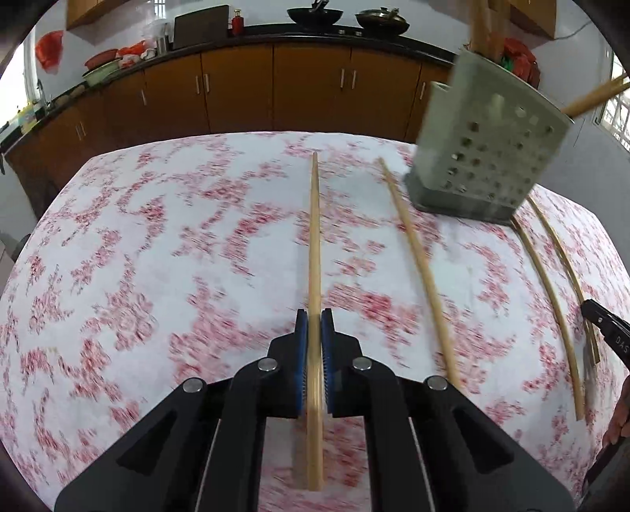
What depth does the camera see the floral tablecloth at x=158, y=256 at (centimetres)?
Roughly 15.1 centimetres.
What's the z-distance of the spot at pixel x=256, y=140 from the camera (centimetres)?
Roughly 25.2 centimetres.
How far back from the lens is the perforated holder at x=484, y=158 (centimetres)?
Roughly 14.9 centimetres.
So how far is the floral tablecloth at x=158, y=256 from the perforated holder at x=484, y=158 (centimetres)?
Roughly 26.4 centimetres.
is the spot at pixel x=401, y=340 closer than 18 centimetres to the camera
Yes.
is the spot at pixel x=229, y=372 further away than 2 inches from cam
Yes.
